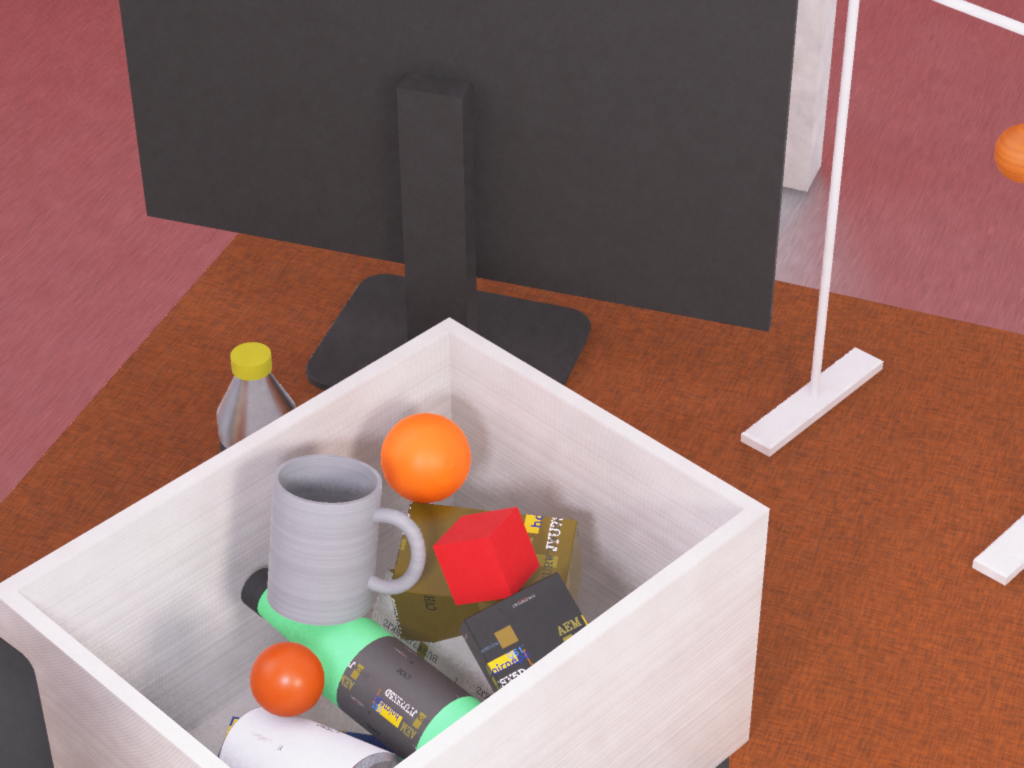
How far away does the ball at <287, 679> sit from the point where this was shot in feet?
4.5 feet
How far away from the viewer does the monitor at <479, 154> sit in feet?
5.8 feet
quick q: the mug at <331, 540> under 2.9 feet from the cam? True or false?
false
